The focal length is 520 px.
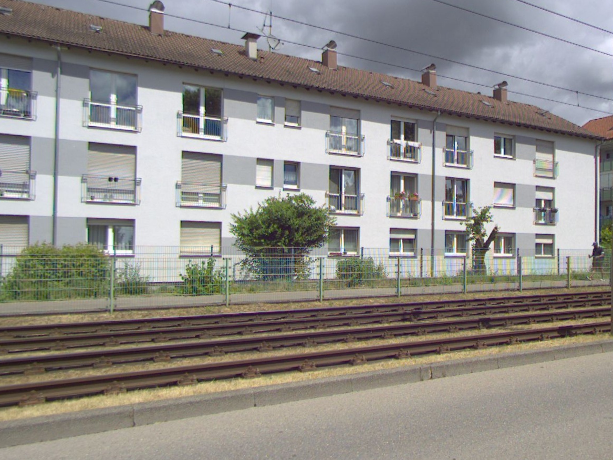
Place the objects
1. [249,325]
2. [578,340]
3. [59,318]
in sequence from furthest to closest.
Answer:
1. [59,318]
2. [249,325]
3. [578,340]

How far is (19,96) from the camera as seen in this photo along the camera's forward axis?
65.8 ft

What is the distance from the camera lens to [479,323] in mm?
9866

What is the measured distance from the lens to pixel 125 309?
11.5 meters

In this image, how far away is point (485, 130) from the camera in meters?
28.5

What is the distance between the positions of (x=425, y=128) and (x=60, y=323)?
21.2 m

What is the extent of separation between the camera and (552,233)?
3056cm

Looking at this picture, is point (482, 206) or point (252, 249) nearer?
point (252, 249)

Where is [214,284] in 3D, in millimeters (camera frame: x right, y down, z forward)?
(-2553, 1482, 14924)

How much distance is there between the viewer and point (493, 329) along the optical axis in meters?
9.25

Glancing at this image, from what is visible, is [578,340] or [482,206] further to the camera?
[482,206]

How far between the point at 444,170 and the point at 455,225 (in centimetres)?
292

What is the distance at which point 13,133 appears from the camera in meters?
19.7

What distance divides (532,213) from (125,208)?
22.3 m

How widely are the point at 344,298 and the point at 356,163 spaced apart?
12.4 metres

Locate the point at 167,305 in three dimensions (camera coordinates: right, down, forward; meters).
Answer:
(-3.07, 1.63, 11.95)

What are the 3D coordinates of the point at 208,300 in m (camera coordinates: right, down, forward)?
(-2.27, 1.59, 12.45)

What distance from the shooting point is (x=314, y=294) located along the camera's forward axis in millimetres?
13740

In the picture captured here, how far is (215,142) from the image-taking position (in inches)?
881

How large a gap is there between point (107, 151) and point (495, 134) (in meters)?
21.6

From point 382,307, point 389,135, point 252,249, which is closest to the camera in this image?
point 382,307

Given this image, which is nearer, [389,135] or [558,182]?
[389,135]

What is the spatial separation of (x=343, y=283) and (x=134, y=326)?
7.95 meters
